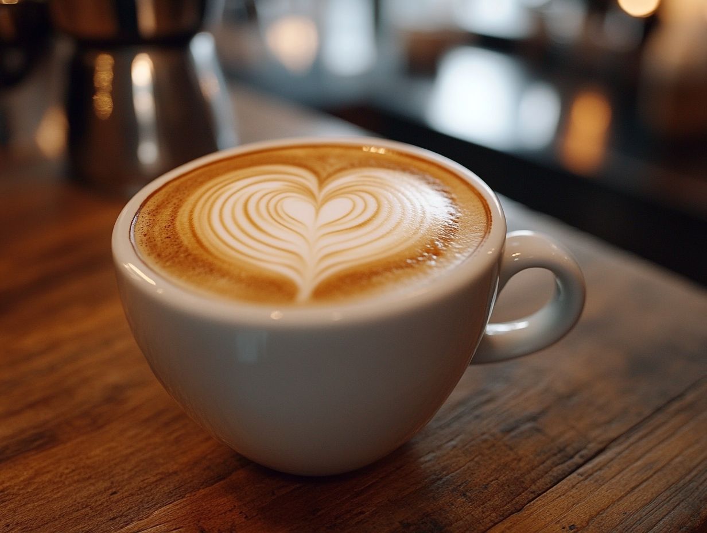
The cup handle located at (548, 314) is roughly 25 millimeters across.
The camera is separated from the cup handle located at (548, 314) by 310 millimeters.
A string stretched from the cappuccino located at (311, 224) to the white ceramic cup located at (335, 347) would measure 52 millimeters.
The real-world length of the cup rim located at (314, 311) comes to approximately 94 millimeters.
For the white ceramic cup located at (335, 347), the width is 109 millimeters.
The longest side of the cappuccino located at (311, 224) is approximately 99 millimeters.
